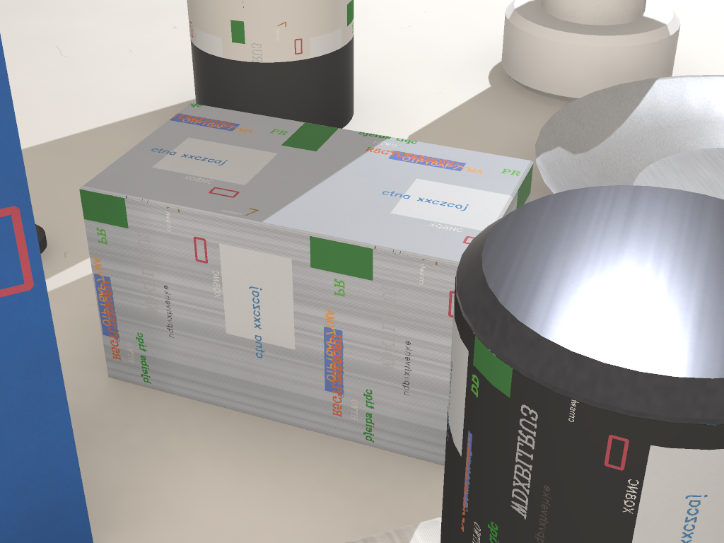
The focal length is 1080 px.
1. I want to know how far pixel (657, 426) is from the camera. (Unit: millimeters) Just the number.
152
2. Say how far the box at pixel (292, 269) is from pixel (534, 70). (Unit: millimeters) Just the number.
279
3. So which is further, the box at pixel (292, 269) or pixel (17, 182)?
box at pixel (292, 269)
